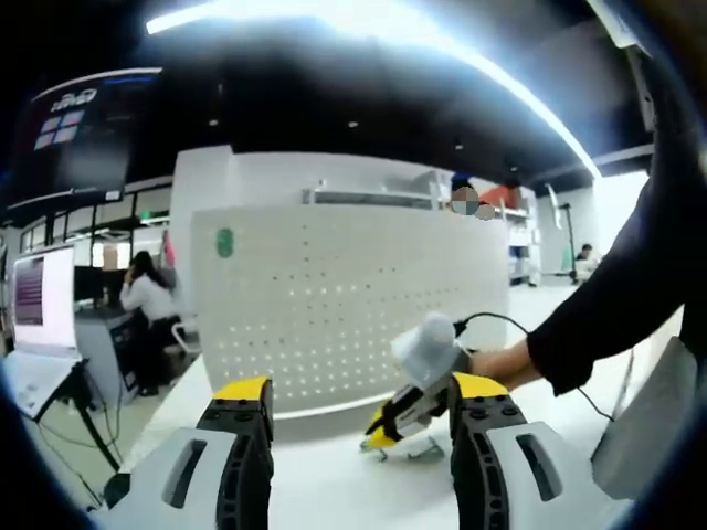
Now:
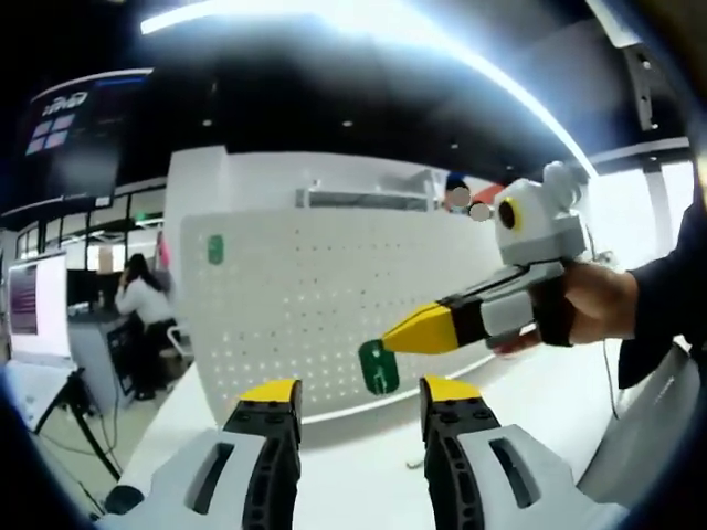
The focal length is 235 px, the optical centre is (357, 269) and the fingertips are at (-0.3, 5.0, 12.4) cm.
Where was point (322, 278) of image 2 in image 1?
[328, 273]
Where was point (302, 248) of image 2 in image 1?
[309, 243]
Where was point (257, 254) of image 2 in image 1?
[266, 248]
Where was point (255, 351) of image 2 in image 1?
[262, 343]
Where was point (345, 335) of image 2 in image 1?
[350, 328]
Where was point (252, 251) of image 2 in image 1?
[260, 245]
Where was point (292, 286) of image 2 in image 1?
[299, 280]
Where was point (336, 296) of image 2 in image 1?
[342, 290]
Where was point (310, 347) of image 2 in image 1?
[316, 339]
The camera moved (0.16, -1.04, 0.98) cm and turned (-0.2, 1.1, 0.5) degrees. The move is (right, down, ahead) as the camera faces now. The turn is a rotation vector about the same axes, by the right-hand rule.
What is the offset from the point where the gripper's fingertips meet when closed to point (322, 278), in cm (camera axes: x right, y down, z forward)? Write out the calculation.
Same point in image 1: (328, 273)
Lens distortion: small
Corrected for the turn = (328, 273) rotated by (0.2, -1.1, -0.5) degrees = (323, 272)
Disparity in y = 272 - 278 = -6 px, too small to triangulate
Estimated depth ≈ 36.7 cm
Right of the camera ≈ -5.6 cm
Down from the camera ≈ 1.5 cm
From the fingertips = (right, down, depth) - fingertips = (-5.6, 1.5, 36.7) - (-0.3, 5.0, 12.4) = (-5.3, -3.5, 24.3) cm
If I closed now, would that point be between the fingertips? no
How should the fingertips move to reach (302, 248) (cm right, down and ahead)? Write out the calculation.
Same point in image 1: (309, 243)
Lens distortion: small
Corrected for the turn = (309, 243) rotated by (0.2, -1.1, -0.5) degrees = (304, 243)
Disparity in y = 243 - 248 = -5 px, too small to triangulate
Estimated depth ≈ 35.6 cm
Right of the camera ≈ -8.5 cm
Down from the camera ≈ -3.2 cm
From the fingertips = (right, down, depth) - fingertips = (-8.5, -3.2, 35.6) - (-0.3, 5.0, 12.4) = (-8.2, -8.2, 23.2) cm
If I closed now, would that point be between the fingertips? no
